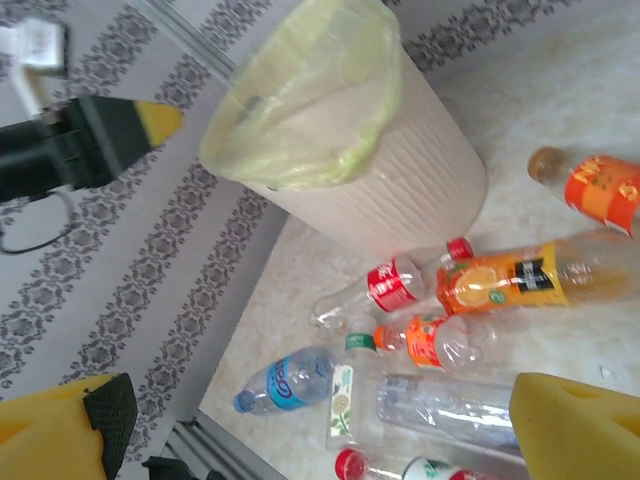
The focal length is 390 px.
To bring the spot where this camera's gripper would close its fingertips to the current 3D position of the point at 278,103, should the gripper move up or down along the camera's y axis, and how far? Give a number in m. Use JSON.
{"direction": "up", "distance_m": 0.158}

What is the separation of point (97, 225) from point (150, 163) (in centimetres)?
16.3

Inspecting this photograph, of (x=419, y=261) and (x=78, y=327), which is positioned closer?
(x=419, y=261)

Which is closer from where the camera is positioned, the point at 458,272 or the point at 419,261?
the point at 458,272

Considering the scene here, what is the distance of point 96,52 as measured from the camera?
2.467ft

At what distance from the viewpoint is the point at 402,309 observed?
19.95 inches

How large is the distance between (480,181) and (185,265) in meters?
0.610

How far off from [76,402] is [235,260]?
84.8 cm

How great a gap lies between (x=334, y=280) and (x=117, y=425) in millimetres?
579

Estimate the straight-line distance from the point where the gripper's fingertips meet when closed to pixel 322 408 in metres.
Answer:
0.478

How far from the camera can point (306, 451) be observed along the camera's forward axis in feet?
1.681

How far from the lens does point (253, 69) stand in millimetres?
559

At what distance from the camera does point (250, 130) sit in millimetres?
359

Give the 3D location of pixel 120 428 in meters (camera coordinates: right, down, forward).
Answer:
(-0.045, 0.042, 0.088)

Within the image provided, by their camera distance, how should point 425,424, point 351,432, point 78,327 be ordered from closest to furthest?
point 425,424
point 351,432
point 78,327

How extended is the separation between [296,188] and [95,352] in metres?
0.566

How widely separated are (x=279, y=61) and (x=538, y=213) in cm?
40.0

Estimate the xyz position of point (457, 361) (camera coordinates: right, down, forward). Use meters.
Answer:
(0.129, 0.110, 0.368)

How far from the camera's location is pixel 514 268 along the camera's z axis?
1.194 ft

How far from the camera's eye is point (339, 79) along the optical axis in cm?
34.3

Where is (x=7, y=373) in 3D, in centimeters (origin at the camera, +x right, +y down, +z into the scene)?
(-52.1, 21.6, 64.9)

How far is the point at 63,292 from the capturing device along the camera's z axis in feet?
2.305

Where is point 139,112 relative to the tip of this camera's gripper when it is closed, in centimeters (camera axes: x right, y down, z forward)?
(-13.4, -13.3, 19.5)

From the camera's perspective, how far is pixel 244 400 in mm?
591

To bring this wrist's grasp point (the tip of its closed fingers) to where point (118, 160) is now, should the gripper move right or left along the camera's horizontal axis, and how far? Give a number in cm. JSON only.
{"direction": "left", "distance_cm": 15.1}

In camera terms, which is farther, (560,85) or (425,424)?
(560,85)

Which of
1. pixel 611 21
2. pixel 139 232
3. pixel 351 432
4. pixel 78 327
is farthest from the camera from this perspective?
pixel 139 232
